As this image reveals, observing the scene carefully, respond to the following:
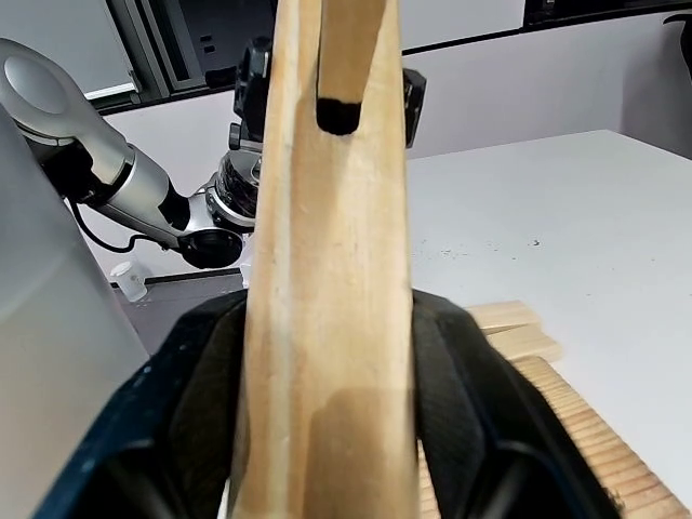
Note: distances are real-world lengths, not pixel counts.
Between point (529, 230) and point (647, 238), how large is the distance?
5.15 inches

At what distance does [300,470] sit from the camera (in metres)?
0.068

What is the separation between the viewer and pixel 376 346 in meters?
0.077

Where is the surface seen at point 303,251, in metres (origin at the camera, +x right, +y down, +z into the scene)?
(-0.009, -0.007, 0.081)

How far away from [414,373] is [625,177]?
0.676m

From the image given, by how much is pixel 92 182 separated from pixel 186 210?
0.303 ft

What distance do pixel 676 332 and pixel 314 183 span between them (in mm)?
383

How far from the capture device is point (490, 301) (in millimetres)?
369

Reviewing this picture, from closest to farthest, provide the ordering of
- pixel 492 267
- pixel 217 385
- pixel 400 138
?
pixel 217 385
pixel 400 138
pixel 492 267

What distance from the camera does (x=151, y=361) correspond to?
61 mm

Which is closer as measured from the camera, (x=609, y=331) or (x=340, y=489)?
(x=340, y=489)

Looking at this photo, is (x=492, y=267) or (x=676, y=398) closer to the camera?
(x=676, y=398)

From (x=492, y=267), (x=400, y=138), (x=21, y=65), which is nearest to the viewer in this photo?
(x=400, y=138)

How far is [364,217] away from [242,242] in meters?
0.339

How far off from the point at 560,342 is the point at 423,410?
304 millimetres

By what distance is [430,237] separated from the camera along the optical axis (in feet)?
1.633

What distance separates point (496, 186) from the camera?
0.596 meters

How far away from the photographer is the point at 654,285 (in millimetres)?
344

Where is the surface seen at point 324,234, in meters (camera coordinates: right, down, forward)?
(-0.004, -0.011, 0.083)

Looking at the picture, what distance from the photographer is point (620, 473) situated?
199 millimetres

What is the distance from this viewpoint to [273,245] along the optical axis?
3.22 inches

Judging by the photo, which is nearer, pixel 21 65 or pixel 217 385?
pixel 217 385

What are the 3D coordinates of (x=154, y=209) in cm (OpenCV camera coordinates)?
(-19.4, -7.1, 34.3)
